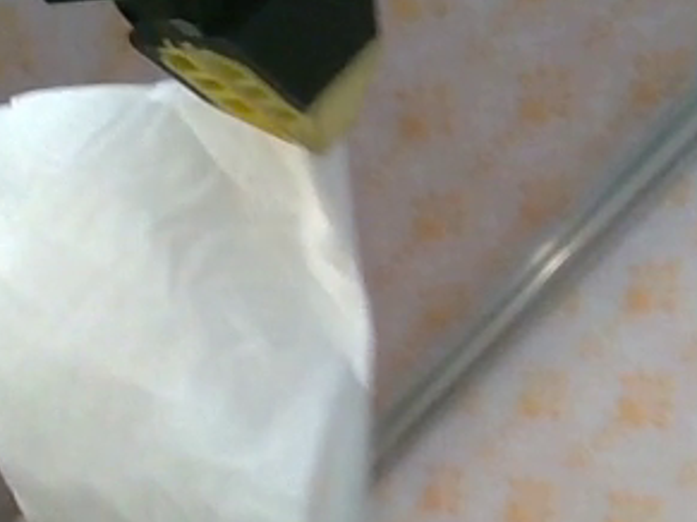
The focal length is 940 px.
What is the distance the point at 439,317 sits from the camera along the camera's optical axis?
0.828 m

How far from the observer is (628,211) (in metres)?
0.788

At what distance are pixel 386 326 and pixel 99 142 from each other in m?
0.522

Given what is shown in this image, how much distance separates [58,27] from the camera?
598 mm

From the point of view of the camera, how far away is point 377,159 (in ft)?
2.372

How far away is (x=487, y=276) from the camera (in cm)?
81.8

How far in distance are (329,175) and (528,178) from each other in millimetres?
466

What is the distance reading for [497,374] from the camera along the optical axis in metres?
0.832

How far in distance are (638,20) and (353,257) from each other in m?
0.479

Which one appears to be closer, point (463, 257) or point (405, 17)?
point (405, 17)

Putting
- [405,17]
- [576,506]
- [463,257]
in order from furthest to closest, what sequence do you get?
1. [463,257]
2. [576,506]
3. [405,17]

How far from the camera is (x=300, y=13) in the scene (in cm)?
26.5

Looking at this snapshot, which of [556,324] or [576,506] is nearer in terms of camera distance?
[576,506]

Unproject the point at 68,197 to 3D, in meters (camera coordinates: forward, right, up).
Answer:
(0.310, -0.094, 0.021)

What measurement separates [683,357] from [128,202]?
51.6cm

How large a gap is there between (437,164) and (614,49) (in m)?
0.152

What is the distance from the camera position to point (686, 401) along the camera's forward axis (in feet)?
2.262

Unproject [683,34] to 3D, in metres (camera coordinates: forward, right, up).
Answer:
(0.743, 0.248, 0.166)

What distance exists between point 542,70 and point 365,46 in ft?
1.523

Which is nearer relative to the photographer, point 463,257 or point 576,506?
point 576,506

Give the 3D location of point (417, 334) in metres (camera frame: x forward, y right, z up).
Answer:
(0.832, 0.060, -0.065)

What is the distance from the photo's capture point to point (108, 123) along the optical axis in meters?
0.322

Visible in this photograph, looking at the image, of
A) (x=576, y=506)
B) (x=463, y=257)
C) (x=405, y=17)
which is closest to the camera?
(x=405, y=17)
